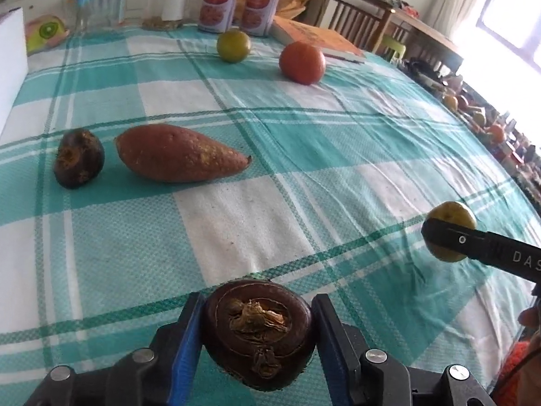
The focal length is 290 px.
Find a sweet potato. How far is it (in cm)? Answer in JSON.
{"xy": [161, 152], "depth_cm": 17.4}
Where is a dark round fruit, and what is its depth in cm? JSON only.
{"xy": [256, 327], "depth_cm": 9.8}
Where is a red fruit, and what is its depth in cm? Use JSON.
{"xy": [301, 61], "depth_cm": 34.4}
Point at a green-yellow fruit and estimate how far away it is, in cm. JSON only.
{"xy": [233, 44], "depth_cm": 34.1}
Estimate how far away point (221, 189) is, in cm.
20.8
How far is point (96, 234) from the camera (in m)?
0.16
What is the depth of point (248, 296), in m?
0.11
